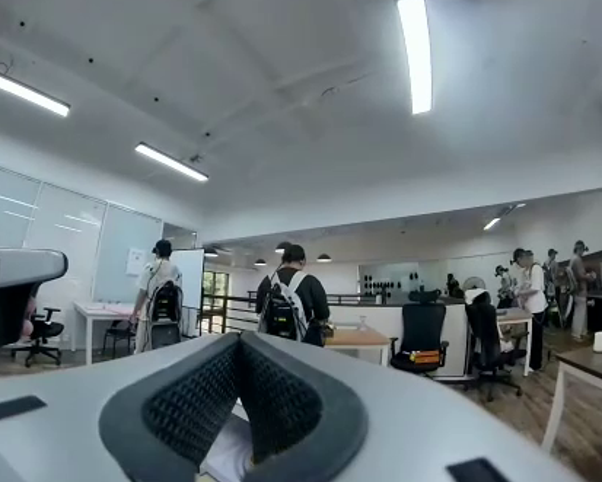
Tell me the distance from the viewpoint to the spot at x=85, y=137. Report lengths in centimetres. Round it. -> It's roughly 226 cm from the lens.
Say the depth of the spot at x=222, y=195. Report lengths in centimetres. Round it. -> It's about 450 cm away.
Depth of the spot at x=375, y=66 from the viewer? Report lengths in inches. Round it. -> I'd say 92 in.
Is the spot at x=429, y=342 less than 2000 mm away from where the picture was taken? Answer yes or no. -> no
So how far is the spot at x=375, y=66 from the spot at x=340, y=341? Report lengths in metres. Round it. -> Just about 3.08 m.
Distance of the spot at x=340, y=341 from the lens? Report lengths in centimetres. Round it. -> 189 cm or so.
